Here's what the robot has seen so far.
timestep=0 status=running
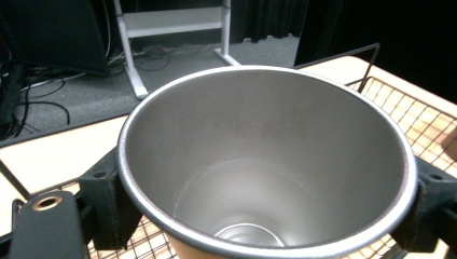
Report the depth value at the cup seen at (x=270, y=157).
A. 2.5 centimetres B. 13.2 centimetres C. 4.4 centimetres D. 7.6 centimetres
B.

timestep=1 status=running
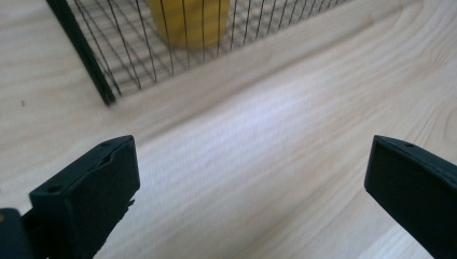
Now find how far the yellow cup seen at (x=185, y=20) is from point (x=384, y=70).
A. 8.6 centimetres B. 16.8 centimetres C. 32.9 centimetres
B.

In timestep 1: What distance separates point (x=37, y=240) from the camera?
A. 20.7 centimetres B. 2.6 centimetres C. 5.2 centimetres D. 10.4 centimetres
C.

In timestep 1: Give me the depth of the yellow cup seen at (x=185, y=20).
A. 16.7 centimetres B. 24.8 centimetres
A.

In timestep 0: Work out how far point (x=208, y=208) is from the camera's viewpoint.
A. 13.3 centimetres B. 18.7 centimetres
A.

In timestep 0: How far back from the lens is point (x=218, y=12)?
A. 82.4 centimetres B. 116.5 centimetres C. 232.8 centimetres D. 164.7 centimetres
D.

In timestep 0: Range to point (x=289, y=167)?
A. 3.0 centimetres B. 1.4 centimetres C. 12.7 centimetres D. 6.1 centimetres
C.

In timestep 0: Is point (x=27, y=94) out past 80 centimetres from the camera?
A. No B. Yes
B.

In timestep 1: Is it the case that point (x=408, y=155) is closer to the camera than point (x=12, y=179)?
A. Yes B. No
A.

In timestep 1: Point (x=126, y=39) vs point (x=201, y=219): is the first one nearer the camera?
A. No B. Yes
A.

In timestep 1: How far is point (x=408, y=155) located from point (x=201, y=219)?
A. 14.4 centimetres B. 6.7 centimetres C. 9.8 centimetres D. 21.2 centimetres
C.

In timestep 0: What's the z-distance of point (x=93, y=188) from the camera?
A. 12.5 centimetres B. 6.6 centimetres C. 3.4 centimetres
B.

